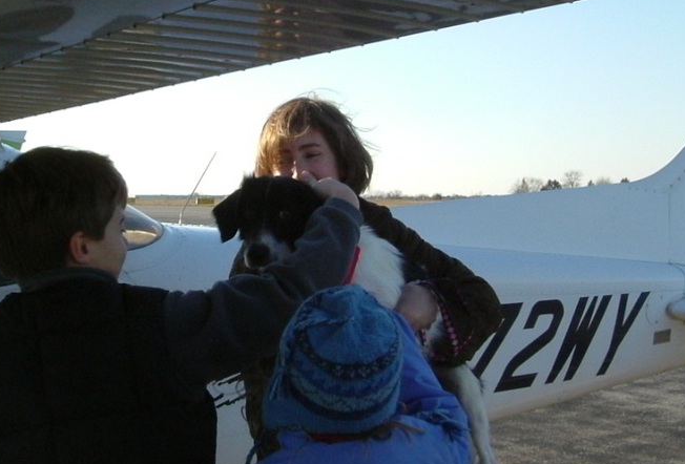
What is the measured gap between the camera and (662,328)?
168 inches

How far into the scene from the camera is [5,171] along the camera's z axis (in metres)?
1.36

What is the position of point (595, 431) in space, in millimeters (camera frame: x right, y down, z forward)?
(1598, 1267, 5587)

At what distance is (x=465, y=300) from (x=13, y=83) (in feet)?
6.28

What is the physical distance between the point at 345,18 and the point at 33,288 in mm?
1275

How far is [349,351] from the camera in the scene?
3.77 feet

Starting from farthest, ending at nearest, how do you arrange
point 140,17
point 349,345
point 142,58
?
point 142,58, point 140,17, point 349,345

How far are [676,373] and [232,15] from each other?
6206 millimetres

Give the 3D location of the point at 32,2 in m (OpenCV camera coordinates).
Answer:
(-0.71, -0.53, 2.09)

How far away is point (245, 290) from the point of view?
1382mm

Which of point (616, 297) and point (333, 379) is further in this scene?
point (616, 297)

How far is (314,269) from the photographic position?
55.4 inches

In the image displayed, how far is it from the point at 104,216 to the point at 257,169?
0.74m

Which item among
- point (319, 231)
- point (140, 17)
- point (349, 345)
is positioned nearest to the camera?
point (349, 345)

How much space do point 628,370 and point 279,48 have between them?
2493 mm

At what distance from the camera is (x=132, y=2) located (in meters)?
2.09

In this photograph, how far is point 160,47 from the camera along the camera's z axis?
8.70ft

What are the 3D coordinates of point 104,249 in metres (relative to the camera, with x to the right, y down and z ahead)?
(-0.36, 0.03, 1.37)

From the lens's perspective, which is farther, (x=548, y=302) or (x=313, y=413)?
(x=548, y=302)

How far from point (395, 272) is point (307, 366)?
0.64 m

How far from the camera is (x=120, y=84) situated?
3.25 m

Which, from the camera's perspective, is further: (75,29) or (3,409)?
(75,29)

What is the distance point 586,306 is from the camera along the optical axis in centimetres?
395
